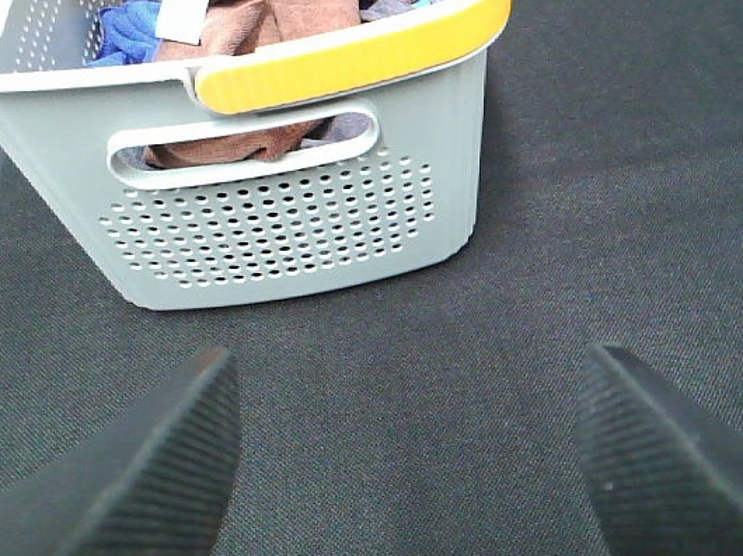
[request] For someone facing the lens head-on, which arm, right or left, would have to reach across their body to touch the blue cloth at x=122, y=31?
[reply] left
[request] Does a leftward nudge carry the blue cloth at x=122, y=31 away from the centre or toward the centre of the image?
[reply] away from the centre
